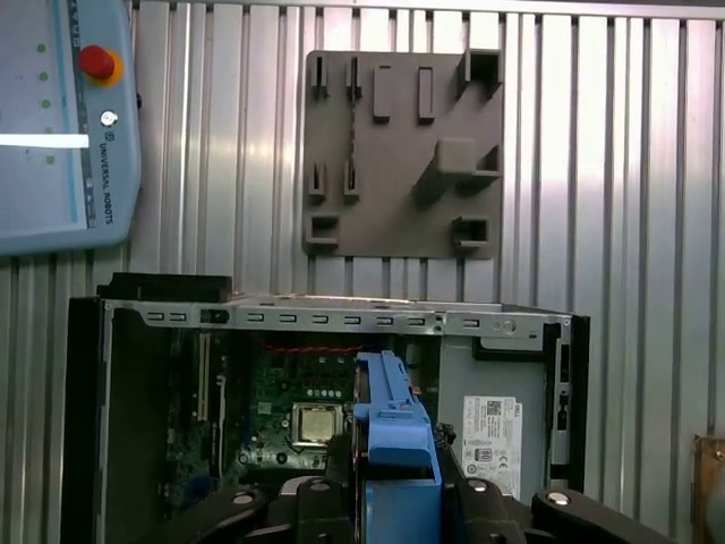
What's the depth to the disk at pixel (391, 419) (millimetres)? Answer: Roughly 141 mm.
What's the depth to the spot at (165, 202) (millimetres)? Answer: Roughly 475 mm.
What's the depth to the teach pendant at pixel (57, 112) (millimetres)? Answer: Roughly 441 mm.
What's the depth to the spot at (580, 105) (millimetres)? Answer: Roughly 483 mm.
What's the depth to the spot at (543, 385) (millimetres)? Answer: Roughly 321 mm.
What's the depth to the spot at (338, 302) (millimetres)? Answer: Roughly 402 mm.
